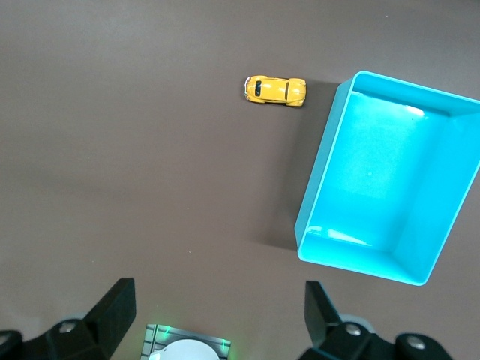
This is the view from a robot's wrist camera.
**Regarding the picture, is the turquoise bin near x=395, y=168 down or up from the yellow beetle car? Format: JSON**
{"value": "down"}

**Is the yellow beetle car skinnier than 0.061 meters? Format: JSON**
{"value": true}

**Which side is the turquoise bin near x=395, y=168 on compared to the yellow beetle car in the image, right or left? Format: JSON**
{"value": "right"}

